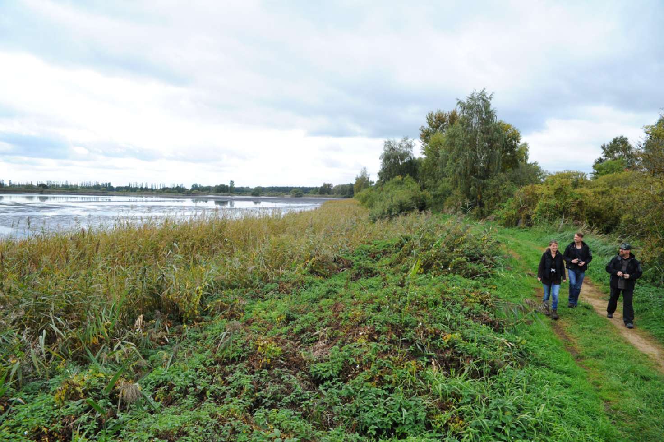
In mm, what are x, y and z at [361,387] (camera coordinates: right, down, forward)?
(323, 1824, 3777)

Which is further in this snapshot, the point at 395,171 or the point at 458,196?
the point at 395,171

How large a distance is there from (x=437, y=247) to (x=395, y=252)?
106 cm

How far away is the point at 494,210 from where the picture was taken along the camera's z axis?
21.8 metres

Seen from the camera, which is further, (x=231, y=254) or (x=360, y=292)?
(x=231, y=254)

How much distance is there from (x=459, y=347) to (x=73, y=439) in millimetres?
4236

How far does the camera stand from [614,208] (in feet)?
48.6

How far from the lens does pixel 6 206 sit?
2353cm

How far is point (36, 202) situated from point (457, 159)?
33.9 metres

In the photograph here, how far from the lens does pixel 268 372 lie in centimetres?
416

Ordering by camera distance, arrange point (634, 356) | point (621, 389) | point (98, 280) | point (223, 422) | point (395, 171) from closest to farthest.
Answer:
point (223, 422) < point (621, 389) < point (634, 356) < point (98, 280) < point (395, 171)

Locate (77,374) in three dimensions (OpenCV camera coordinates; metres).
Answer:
(-2.86, 1.73, 3.88)

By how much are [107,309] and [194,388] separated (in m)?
2.43

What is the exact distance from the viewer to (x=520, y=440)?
3188 millimetres

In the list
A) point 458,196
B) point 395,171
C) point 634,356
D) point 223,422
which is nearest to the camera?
point 223,422

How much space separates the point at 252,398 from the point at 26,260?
6483mm

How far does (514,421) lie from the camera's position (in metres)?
3.43

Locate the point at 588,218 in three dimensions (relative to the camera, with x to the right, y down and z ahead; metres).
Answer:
(11.52, -0.09, 15.48)

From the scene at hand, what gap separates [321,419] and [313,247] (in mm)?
6006

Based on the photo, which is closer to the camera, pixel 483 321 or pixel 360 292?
pixel 483 321

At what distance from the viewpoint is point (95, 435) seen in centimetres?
312

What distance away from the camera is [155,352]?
189 inches

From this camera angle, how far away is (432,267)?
8016mm
